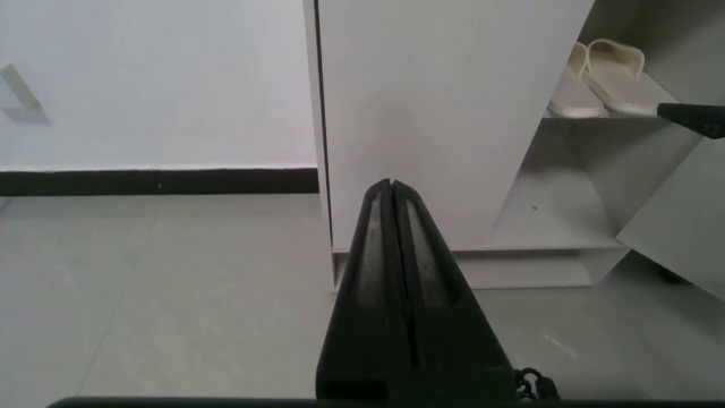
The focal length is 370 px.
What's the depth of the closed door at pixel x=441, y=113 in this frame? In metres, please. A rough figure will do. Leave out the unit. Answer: 0.35
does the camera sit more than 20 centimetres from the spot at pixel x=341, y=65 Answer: yes
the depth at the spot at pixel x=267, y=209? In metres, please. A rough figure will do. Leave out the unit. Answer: 0.69
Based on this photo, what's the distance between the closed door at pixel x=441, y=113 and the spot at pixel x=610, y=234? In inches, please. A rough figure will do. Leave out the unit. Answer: 15
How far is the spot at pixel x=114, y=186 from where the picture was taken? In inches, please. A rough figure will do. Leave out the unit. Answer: 26
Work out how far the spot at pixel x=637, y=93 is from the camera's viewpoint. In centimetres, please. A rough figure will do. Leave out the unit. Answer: 43
